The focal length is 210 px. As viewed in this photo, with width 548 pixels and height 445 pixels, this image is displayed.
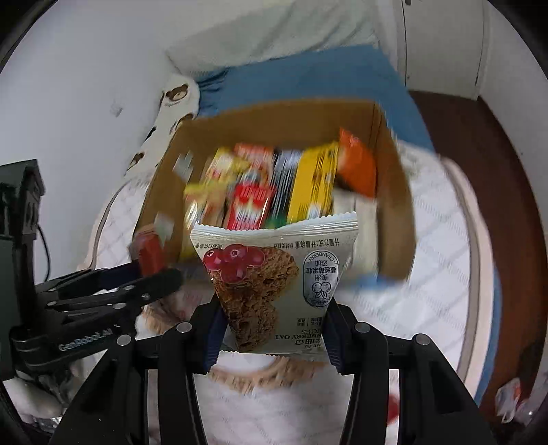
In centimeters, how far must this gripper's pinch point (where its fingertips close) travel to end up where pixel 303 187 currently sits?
20.3

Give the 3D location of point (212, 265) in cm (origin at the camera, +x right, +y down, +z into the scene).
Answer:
(-2.7, 1.4, 8.9)

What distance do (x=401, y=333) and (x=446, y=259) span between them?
0.125 meters

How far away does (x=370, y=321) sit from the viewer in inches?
10.08

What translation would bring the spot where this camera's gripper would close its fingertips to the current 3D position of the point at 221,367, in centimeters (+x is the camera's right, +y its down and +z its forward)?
(-9.1, 18.8, 17.0)

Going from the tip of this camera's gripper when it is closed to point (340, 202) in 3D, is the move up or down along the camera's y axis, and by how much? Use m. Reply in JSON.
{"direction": "up", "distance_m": 0.078}

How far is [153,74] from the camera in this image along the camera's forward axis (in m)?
1.032

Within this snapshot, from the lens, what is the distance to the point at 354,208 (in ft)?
0.914

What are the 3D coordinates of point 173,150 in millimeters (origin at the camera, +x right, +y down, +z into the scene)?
(-186, -153, 341)

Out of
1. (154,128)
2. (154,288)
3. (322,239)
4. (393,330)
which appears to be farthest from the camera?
(154,128)

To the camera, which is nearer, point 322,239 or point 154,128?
point 322,239

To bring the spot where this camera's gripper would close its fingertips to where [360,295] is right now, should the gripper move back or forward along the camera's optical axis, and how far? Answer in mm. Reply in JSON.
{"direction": "forward", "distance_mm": 140}

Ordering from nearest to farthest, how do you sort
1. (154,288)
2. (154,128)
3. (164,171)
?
(154,288) → (164,171) → (154,128)

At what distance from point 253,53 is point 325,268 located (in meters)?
1.709

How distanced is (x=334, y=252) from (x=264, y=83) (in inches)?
53.80

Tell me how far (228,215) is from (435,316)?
344 millimetres

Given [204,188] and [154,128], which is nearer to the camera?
[204,188]

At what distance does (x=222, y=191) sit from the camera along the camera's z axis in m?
0.337

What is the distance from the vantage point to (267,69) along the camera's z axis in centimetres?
113.1

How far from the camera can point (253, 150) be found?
1.190 ft

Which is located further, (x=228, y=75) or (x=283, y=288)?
(x=228, y=75)

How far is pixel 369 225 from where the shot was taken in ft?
0.887

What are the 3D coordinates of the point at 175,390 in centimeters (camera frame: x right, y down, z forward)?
(-2.9, 4.6, 4.5)

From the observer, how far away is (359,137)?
304mm

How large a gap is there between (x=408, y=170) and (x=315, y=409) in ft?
1.400

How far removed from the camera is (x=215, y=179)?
1.139ft

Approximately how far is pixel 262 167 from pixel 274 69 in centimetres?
124.1
